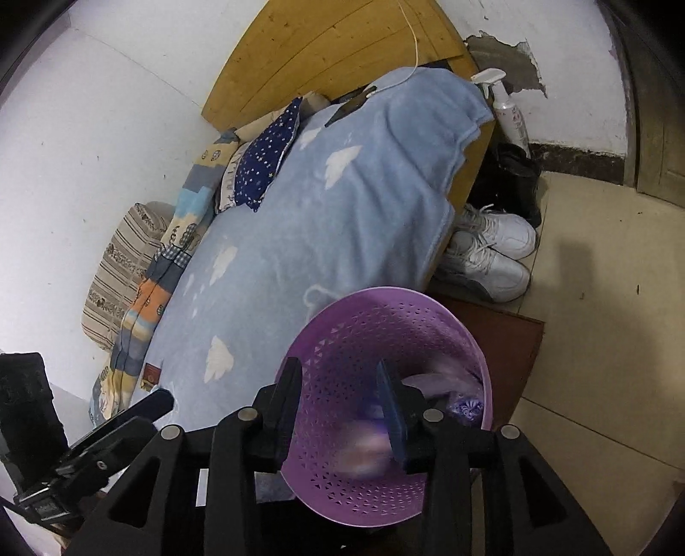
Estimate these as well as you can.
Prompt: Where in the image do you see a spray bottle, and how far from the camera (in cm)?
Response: <505, 107>, 37 centimeters

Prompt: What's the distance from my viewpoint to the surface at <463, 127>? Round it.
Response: 33 centimeters or so.

